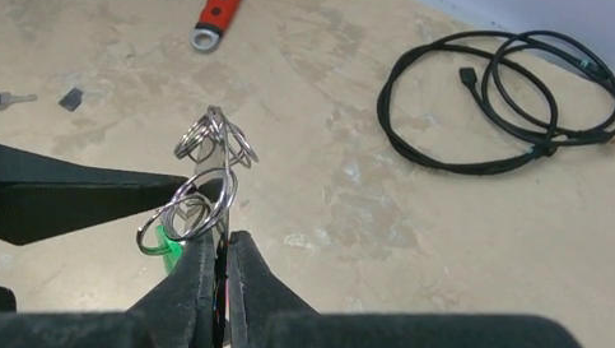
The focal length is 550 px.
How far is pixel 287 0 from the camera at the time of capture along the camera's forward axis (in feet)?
2.194

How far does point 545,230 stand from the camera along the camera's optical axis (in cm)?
52.0

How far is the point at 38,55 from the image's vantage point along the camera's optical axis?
0.622 m

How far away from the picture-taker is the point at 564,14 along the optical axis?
24.21 inches

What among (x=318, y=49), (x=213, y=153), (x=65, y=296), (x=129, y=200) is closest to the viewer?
(x=213, y=153)

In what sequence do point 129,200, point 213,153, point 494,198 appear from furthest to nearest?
point 494,198 > point 129,200 > point 213,153

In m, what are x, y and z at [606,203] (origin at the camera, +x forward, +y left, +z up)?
(0.535, -0.264, -0.024)

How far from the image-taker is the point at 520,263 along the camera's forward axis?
1.654ft

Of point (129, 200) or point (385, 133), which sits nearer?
point (129, 200)

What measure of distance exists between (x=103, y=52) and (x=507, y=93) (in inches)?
17.61

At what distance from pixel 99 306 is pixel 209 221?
384mm

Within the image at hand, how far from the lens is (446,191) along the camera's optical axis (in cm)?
53.7

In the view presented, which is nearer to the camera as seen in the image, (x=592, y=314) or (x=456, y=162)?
(x=592, y=314)

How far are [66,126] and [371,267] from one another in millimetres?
347

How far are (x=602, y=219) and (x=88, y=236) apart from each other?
0.463 m

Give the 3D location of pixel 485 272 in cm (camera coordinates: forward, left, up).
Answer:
(49.9, -14.8, -8.2)

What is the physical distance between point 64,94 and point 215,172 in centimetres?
52.1

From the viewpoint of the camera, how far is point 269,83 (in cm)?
60.1

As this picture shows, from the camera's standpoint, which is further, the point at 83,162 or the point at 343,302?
the point at 83,162

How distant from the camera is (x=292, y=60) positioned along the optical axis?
2.031 feet

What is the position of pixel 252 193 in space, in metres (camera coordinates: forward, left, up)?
(0.532, 0.054, -0.018)

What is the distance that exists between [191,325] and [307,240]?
43.1cm

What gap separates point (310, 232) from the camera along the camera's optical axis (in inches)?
20.23
